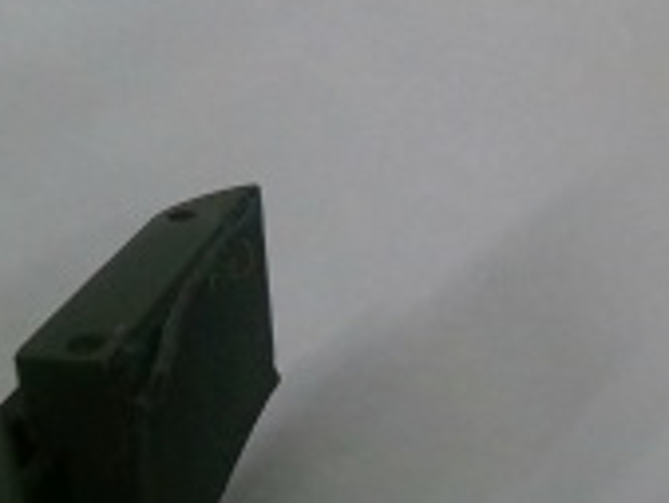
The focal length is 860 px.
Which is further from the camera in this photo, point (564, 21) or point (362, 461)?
point (564, 21)

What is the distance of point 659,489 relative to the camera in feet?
0.415

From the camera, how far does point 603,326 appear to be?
13.9 cm

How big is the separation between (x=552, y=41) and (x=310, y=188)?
0.201 ft

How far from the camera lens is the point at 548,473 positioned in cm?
12.6

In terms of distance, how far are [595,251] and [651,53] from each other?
0.171 feet

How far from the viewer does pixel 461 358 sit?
13.3 centimetres

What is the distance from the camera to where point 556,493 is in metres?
0.125

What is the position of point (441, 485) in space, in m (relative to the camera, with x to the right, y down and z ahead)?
(0.016, 0.034, 0.124)

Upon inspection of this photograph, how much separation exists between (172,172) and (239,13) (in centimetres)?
3.6

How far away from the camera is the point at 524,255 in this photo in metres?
0.144

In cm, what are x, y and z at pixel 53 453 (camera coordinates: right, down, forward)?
(-2.1, 1.6, 7.1)

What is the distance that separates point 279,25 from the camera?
0.529ft

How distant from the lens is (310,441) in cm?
12.5

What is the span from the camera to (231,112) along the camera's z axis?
15.1 cm

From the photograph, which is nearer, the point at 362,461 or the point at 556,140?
the point at 362,461

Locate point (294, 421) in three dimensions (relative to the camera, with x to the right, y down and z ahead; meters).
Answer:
(-0.005, 0.024, 0.127)

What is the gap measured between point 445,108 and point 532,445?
2.49 inches

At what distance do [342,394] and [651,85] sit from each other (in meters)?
0.091

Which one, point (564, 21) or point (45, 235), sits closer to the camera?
point (45, 235)
